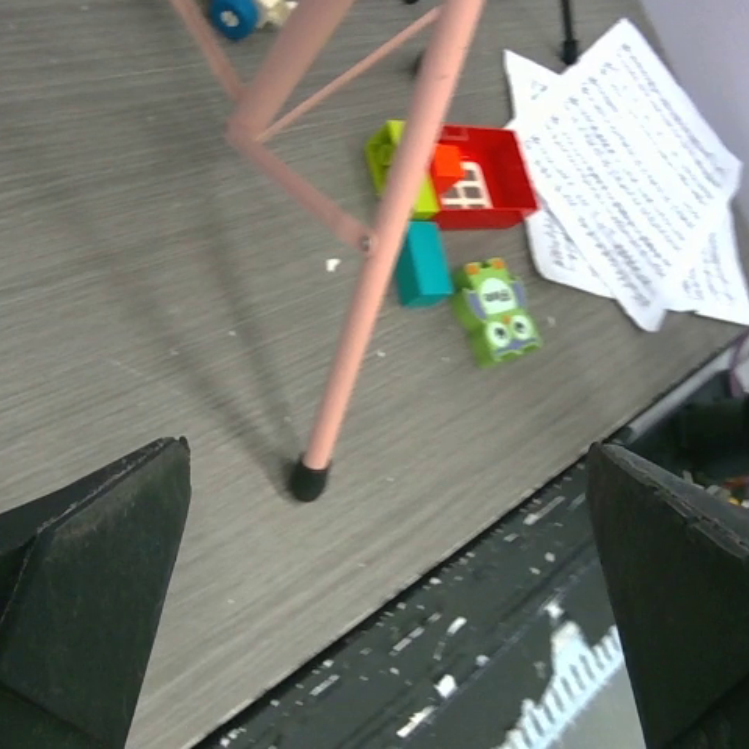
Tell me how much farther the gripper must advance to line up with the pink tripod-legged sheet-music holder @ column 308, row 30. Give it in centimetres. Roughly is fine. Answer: Around 22 cm forward.
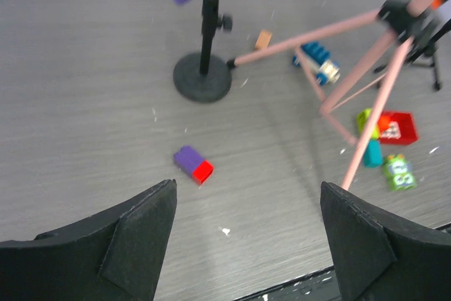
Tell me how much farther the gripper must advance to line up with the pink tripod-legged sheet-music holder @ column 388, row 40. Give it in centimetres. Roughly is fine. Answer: Around 25 cm forward.
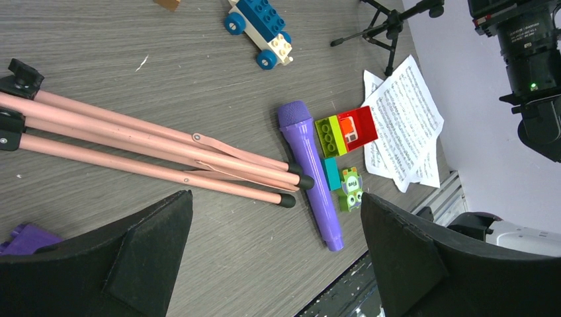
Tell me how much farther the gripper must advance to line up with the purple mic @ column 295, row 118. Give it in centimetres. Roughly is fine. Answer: Around 21 cm forward.
